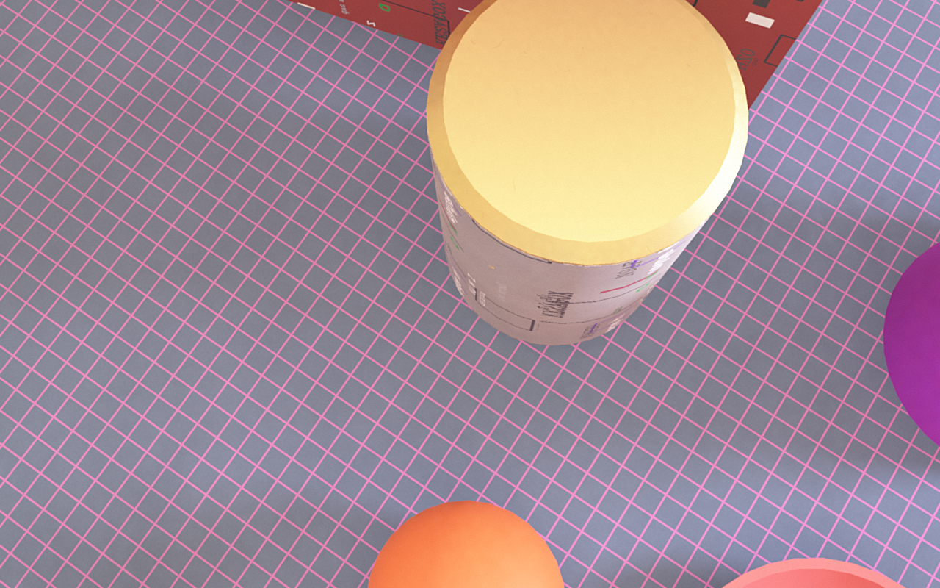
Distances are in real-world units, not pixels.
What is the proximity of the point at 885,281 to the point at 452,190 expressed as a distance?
18.0 cm

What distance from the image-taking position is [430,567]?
9.02 inches

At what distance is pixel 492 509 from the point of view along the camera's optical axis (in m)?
0.25

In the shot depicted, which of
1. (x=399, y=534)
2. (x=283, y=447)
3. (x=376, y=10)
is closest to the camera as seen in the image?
(x=399, y=534)

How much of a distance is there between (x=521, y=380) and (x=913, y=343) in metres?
0.12

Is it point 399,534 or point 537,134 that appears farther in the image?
point 399,534

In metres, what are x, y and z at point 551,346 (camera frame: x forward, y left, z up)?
(0.296, -0.027, -0.018)

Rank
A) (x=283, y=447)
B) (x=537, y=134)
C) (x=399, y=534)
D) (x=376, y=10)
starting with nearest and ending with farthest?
(x=537, y=134) → (x=399, y=534) → (x=283, y=447) → (x=376, y=10)

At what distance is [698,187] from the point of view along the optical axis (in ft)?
0.63

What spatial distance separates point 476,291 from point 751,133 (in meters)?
0.12

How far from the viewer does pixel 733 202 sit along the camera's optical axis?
30.7cm

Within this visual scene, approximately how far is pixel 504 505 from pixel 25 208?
198 mm

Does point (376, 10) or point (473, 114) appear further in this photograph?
point (376, 10)

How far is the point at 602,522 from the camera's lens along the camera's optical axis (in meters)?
0.28

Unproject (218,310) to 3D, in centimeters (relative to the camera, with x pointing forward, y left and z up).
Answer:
(30.1, 8.7, -0.6)

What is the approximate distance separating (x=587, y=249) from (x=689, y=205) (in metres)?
0.02

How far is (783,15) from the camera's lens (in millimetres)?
235

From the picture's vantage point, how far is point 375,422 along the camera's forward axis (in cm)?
29.1

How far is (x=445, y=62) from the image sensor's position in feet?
0.66

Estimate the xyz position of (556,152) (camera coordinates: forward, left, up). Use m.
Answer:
(0.195, -0.019, 0.032)

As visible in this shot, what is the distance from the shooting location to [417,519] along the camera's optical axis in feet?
0.81

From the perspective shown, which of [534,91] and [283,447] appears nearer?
[534,91]

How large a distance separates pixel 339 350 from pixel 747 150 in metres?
0.16
